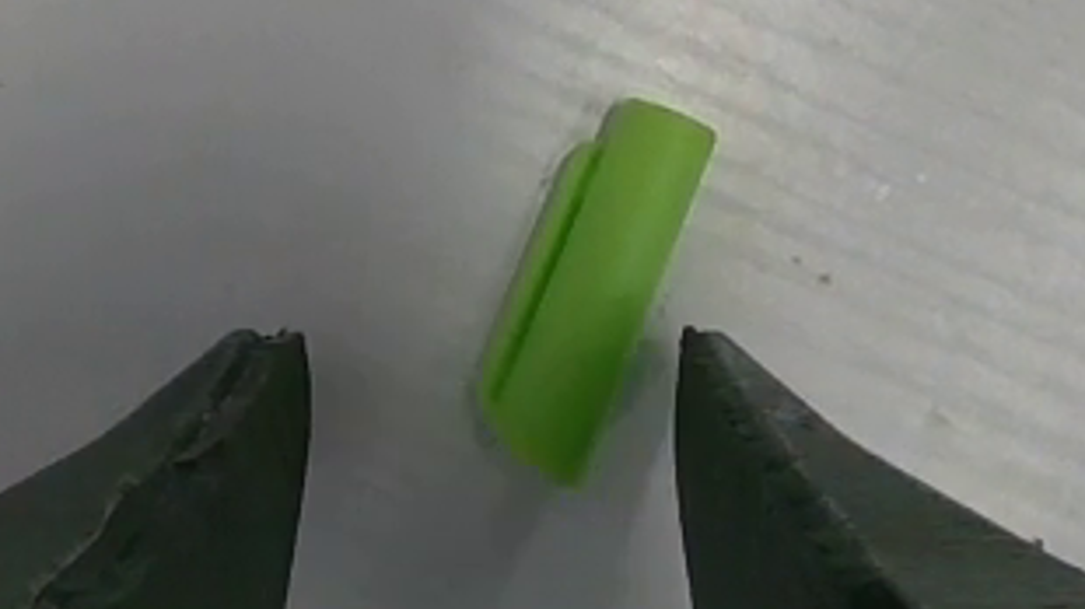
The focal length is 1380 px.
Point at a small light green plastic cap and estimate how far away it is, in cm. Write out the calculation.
Location: (603, 239)
Edges: (521, 456), (654, 106)
Apparent size = √((654 - 521)² + (456 - 106)²) = 374 px
True size ≈ 4.0 cm
Distance = focal length × true size / apparent size = 1380 × 4.0 / 374 = 14.8 cm
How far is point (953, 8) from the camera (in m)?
0.154
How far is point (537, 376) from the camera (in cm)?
14.8
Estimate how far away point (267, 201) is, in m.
0.153
